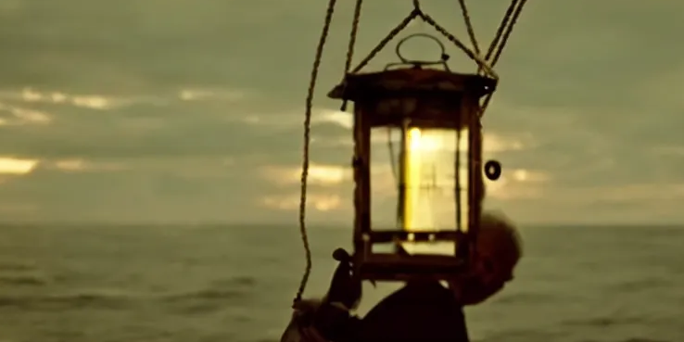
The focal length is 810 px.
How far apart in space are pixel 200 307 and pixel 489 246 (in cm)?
1701

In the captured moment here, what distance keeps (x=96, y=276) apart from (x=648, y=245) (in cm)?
3714

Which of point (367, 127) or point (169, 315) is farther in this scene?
point (169, 315)

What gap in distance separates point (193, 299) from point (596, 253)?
2726 cm

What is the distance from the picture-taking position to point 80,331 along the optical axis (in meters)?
14.1

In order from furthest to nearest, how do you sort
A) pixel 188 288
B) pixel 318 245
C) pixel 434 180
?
1. pixel 318 245
2. pixel 188 288
3. pixel 434 180

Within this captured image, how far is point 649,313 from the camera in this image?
1728 centimetres

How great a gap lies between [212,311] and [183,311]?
0.59 m

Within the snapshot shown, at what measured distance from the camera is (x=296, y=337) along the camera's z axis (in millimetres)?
1395

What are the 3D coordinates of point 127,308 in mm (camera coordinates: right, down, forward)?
(-4621, 2958, 17563)

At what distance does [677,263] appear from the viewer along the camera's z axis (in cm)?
3276

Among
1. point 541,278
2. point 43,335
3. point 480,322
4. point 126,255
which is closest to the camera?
point 43,335

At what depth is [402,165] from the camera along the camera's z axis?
1.42 meters

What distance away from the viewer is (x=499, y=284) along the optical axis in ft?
4.89

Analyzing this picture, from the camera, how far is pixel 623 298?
20.0 m

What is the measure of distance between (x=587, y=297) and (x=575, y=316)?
363 centimetres

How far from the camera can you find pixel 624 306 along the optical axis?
18594 mm

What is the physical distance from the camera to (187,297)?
19.8 m

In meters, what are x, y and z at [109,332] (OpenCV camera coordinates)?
(-3.99, 2.77, 14.00)

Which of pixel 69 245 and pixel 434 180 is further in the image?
pixel 69 245

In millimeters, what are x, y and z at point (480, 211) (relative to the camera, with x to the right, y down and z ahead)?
(246, 72, 1434)

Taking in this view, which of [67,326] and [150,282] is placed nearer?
[67,326]

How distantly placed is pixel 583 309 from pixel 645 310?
4.42ft
